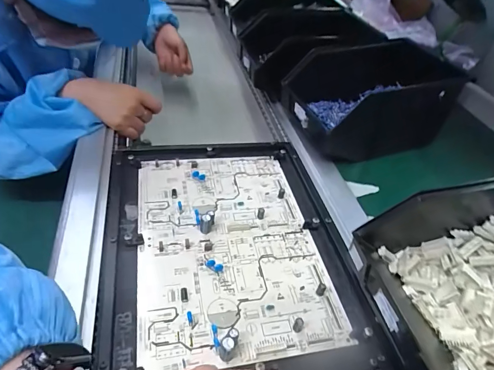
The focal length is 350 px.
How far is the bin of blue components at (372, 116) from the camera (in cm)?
55.3
